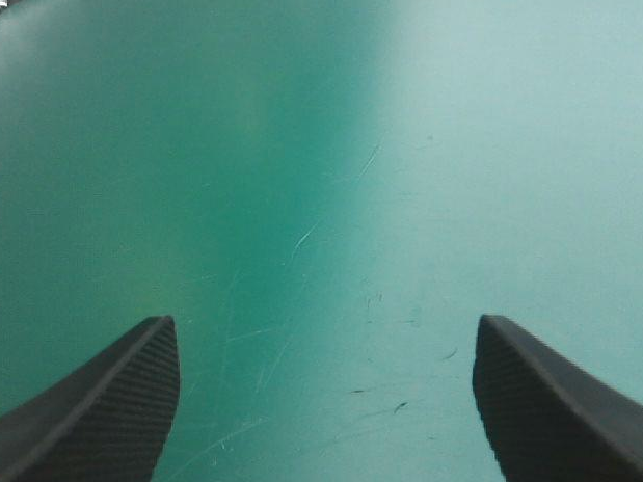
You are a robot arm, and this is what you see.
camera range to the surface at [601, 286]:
9.9 in
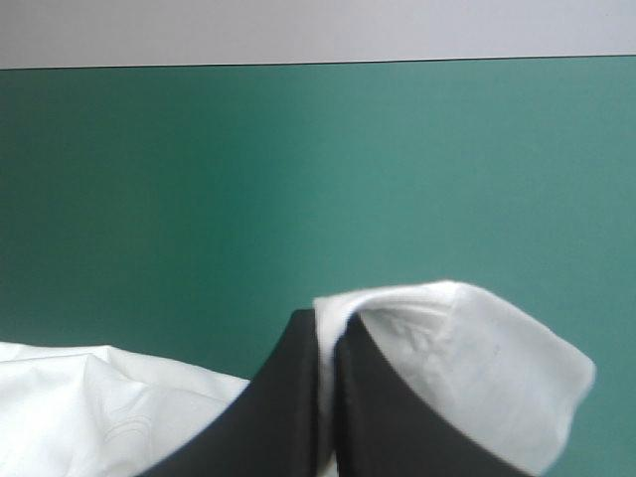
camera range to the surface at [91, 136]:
20.5 in
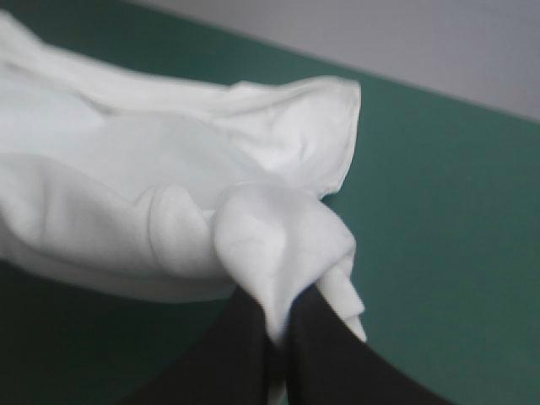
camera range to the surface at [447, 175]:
23.4 in
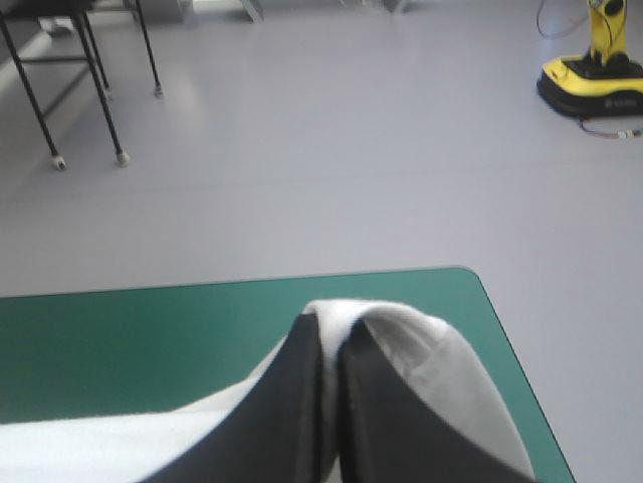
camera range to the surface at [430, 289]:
31.9 in
